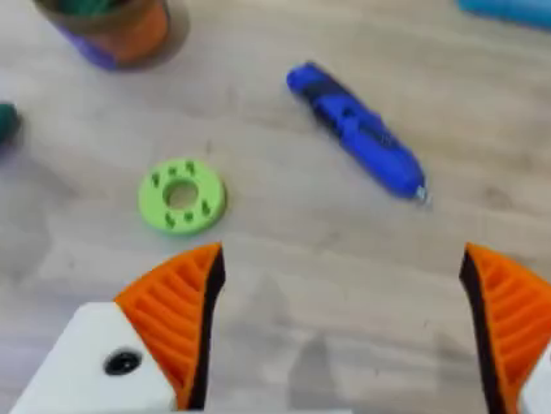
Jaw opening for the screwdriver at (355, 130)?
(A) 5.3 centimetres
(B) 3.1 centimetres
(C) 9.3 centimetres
(A)
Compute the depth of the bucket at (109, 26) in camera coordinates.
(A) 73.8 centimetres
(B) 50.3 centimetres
(B)
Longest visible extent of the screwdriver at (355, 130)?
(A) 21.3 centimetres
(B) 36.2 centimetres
(A)
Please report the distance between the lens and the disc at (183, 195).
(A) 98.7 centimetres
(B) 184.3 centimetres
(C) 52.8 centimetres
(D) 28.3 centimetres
(C)
